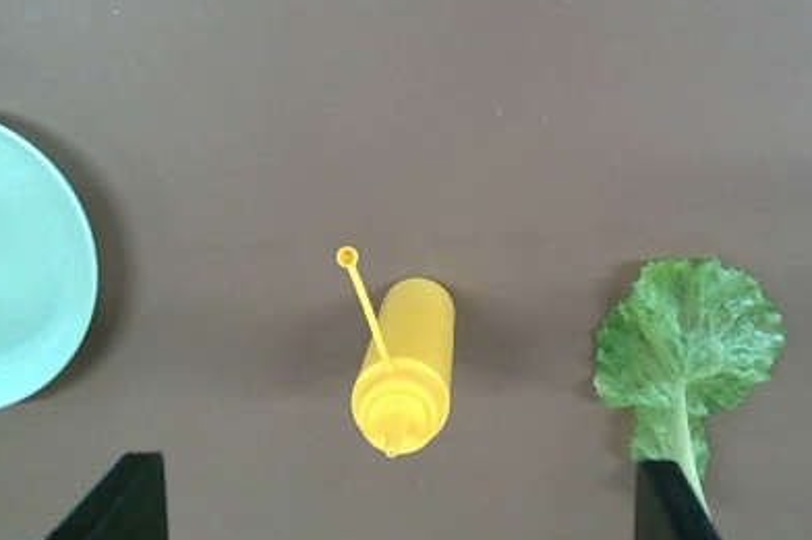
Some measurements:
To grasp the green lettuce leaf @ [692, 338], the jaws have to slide right.
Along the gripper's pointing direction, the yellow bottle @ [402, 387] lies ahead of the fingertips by 20.4 centimetres.
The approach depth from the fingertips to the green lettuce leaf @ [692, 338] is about 33.1 centimetres.
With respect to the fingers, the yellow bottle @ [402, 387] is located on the left.
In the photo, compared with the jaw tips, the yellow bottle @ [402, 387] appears higher.
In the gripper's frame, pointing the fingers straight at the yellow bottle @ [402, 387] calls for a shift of 1.4 centimetres to the left and 5.8 centimetres down.
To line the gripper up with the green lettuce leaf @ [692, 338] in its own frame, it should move 15.9 centimetres to the right and 7.5 centimetres down.
